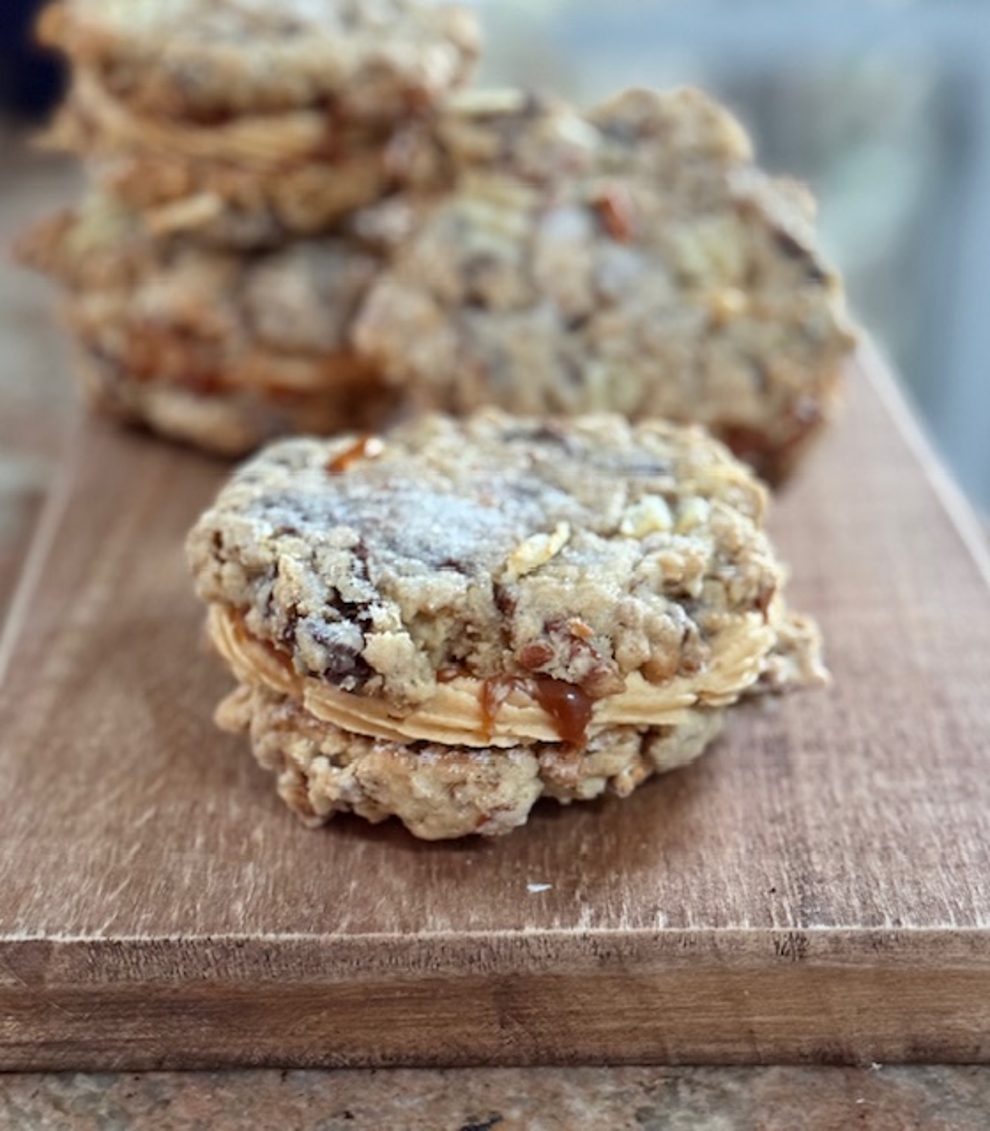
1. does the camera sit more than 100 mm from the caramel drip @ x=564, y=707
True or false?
true
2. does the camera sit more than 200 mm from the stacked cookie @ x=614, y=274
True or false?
true
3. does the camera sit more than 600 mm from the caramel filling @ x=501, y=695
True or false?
false
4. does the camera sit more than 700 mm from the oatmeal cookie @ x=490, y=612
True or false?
false
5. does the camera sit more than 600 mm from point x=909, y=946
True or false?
false
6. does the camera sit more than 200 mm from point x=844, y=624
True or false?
true
